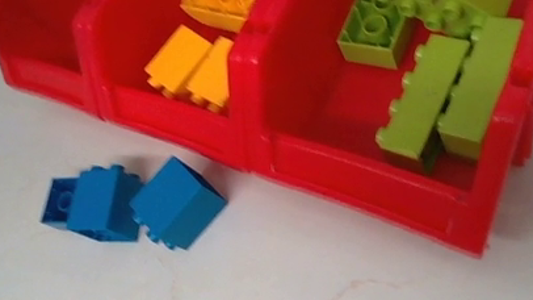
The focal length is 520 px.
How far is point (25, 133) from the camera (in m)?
0.418
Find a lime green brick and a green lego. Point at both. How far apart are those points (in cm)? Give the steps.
Lime green brick: at (408, 136), depth ≈ 23.7 cm
Green lego: at (464, 123), depth ≈ 22.7 cm
Offset across the image ≈ 2.2 cm
Depth offset = 23.7 - 22.7 = 1.0 cm
Total distance = √(offset across the image² + depth offset²) = √(2.2² + 1.0²) = 2.4 cm
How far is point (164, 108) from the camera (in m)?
0.298
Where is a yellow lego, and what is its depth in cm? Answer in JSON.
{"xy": [170, 70], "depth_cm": 32.0}
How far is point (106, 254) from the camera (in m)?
0.334
